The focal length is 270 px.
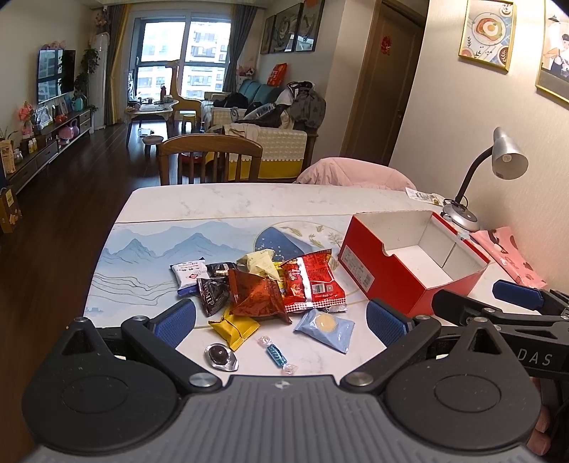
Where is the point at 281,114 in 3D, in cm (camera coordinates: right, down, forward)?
(0.1, -107.0, 216.1)

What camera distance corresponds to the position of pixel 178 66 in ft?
12.192

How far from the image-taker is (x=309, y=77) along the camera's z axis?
7.626 ft

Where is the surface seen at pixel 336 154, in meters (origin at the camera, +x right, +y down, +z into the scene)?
(0.538, -0.817, 2.491)

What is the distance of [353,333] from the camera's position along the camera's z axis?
40.1 cm

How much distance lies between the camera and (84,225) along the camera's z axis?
5.327ft

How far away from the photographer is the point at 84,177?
2190 millimetres

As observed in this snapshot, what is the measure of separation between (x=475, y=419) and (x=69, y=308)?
5.237ft

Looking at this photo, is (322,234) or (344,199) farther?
(344,199)

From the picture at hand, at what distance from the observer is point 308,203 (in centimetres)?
73.8

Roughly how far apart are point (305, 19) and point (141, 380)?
10.674 ft

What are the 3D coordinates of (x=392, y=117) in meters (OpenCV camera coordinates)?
(1.216, -1.313, 2.540)

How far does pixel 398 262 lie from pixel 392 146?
9.326ft

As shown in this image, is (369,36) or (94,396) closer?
(94,396)

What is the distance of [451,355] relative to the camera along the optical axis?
0.206 ft

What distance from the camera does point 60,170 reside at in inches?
87.95

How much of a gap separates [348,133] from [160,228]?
2.287m

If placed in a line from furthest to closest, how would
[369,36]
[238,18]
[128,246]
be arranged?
[238,18] → [369,36] → [128,246]

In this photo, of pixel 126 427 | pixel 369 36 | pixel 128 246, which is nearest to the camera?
pixel 126 427

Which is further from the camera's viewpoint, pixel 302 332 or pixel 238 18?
pixel 238 18

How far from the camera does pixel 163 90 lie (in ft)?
11.211

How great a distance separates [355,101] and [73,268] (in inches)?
103.81

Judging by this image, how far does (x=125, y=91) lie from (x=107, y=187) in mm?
2762
